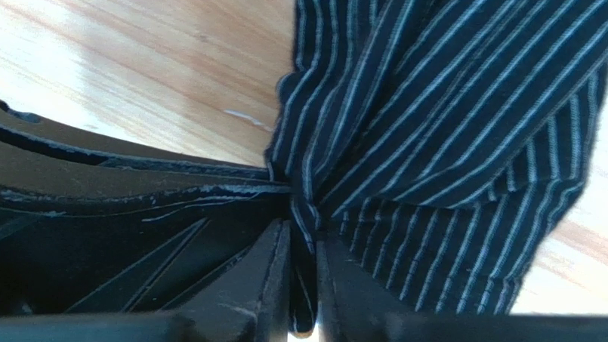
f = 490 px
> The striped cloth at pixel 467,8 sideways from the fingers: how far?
It comes to 0.042 m to the right.
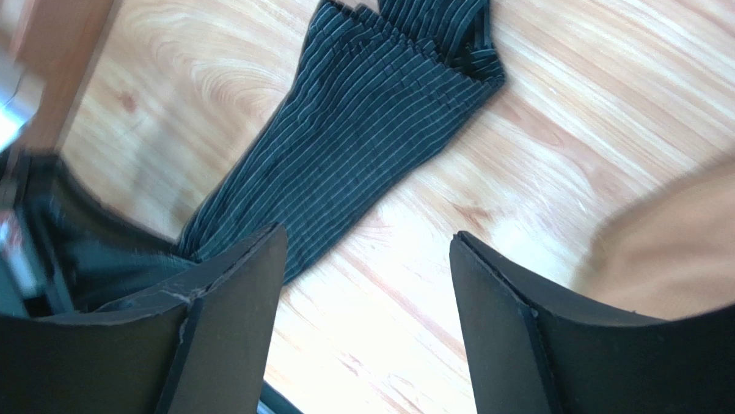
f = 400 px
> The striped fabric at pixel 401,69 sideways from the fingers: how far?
It comes to 0.020 m to the right.
